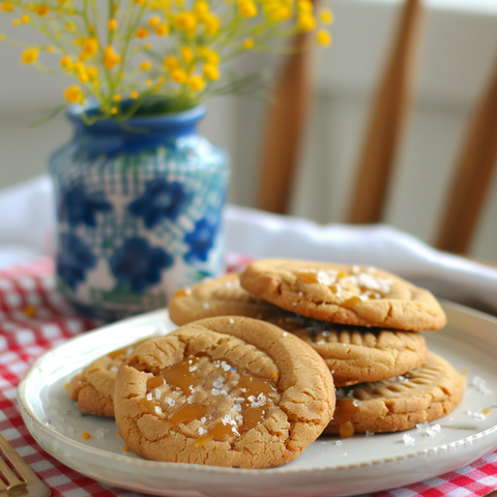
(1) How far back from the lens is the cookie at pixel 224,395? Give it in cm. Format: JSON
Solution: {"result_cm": 34.6}
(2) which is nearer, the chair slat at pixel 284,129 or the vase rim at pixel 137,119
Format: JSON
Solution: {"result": "vase rim"}
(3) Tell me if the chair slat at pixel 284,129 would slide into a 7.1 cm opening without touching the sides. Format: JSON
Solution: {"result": true}
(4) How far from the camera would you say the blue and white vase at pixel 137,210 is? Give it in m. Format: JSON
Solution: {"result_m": 0.463}
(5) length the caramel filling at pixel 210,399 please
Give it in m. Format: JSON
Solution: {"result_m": 0.049}
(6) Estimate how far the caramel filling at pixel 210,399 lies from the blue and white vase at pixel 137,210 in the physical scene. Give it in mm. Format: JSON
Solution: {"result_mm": 146}
